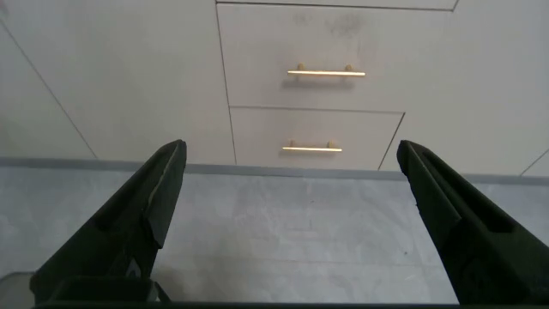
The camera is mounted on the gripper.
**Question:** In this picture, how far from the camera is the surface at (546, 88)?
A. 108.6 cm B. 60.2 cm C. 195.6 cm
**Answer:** B

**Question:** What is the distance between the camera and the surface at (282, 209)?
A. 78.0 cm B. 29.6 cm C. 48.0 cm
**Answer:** A

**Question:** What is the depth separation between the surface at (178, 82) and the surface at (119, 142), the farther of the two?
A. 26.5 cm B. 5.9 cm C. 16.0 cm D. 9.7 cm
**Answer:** C

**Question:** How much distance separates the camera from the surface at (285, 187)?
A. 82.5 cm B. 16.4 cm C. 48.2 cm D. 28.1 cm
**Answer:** A

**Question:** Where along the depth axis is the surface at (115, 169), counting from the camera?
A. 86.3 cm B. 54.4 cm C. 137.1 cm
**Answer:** A

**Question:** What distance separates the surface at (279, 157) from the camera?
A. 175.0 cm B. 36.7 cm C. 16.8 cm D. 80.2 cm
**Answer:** D

